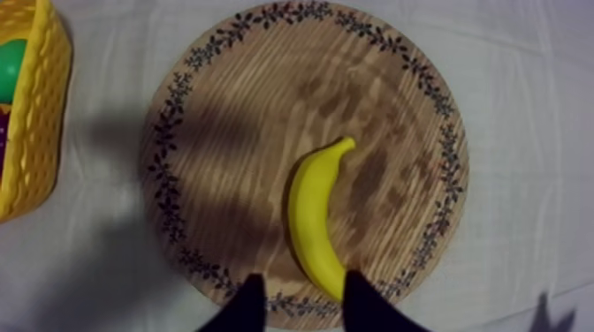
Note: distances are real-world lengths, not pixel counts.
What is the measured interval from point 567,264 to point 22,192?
0.619 m

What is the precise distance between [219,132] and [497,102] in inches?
12.18

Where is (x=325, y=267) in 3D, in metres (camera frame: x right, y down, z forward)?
(0.024, 0.083, 0.282)

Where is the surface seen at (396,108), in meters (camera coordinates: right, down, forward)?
(0.099, -0.061, 0.329)

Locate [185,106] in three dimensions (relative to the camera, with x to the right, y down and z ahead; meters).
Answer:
(-0.102, -0.057, 0.299)

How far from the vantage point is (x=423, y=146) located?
331 millimetres

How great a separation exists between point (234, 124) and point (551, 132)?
39.2 cm

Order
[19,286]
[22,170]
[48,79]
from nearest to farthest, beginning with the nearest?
1. [22,170]
2. [48,79]
3. [19,286]

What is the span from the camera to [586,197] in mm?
362

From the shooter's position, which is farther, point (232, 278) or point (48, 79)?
point (232, 278)

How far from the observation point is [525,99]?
13.82 inches

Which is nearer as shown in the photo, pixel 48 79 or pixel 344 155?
pixel 48 79

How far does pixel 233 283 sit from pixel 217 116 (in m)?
0.155

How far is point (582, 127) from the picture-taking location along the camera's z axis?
0.364 m

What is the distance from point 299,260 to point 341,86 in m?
0.167

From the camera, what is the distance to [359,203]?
0.325 metres

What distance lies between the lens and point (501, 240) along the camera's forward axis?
0.343 metres

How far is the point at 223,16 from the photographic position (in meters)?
0.311

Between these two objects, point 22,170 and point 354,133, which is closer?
point 22,170

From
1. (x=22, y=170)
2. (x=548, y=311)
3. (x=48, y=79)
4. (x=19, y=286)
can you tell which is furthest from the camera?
(x=548, y=311)

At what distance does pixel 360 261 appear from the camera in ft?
1.055

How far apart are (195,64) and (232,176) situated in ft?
0.363

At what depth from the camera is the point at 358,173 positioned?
1.068 feet
